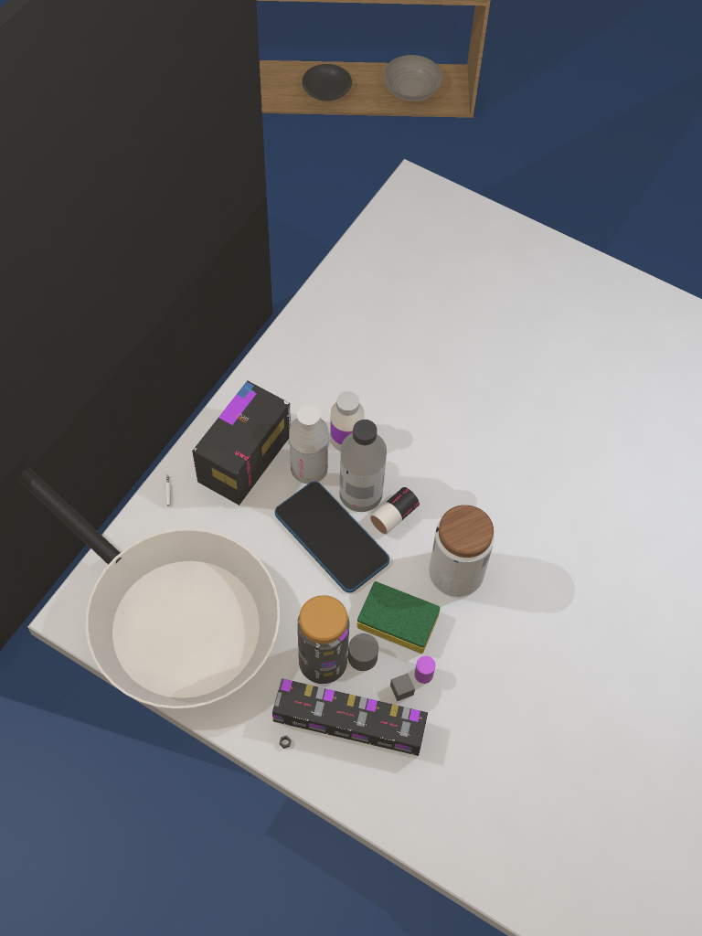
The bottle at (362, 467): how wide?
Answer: Close to 0.06 meters.
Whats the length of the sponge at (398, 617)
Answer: Probably 0.09 meters.
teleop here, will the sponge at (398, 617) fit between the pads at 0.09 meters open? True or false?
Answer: True.
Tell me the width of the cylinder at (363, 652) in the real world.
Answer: roughly 0.04 meters
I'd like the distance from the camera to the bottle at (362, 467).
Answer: Estimated at 1.55 meters.
